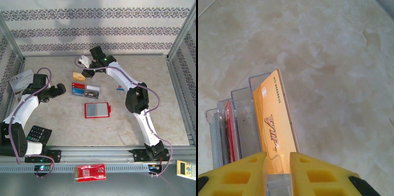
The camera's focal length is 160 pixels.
Compared with the fingertips, the orange-yellow card at (274, 118) sits off to the side by 4 mm left.
The forward distance from the fingertips along the gripper's axis to the orange-yellow card at (274, 118) is 52 mm.
